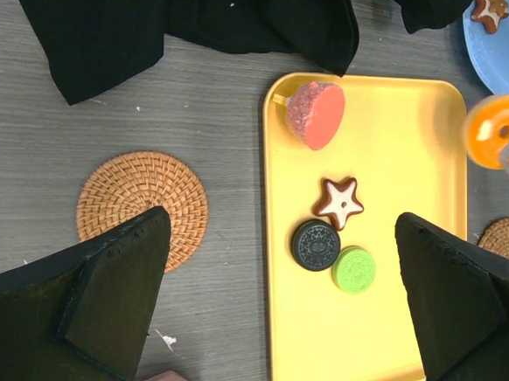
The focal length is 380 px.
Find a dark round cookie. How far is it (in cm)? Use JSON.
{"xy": [316, 241], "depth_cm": 33.3}
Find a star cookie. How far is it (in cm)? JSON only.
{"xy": [339, 205], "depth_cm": 34.2}
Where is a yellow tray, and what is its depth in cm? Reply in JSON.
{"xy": [342, 333], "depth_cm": 36.0}
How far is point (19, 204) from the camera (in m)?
0.265
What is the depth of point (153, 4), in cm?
26.1
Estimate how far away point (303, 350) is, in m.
0.346
